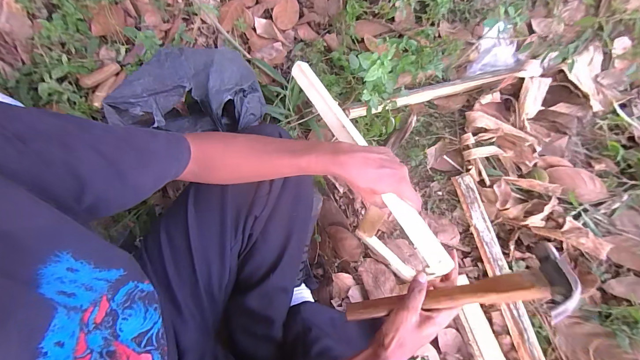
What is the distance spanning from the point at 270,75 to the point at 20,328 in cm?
64.5

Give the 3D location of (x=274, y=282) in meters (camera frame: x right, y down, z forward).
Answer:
(-0.077, 0.172, 0.490)

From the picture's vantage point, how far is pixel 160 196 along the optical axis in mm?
645

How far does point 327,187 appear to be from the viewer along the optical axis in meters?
0.67

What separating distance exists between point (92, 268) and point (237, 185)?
0.20m

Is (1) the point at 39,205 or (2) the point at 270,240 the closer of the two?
(1) the point at 39,205

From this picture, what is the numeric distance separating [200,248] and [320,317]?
0.788 ft

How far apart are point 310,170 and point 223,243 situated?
191 mm

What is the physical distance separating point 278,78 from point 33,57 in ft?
1.77

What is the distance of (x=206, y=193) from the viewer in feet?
1.49

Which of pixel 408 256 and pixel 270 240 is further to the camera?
pixel 408 256

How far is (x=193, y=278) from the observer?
1.519 feet

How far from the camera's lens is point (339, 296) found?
576 millimetres

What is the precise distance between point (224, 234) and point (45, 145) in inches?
10.32

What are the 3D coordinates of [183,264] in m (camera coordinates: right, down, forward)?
(-0.217, 0.134, 0.465)

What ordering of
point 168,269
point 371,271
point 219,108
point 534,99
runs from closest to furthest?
1. point 168,269
2. point 219,108
3. point 371,271
4. point 534,99

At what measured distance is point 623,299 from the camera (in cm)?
54.7

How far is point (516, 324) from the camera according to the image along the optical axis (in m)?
0.55

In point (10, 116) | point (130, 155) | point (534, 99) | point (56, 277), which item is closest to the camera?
point (10, 116)

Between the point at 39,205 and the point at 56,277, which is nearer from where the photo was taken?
the point at 39,205

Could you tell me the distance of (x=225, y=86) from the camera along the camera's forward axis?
54.0 cm

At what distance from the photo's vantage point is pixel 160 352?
373 millimetres

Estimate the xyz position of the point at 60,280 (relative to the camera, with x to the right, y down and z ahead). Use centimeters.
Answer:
(-25.0, 9.6, 28.2)
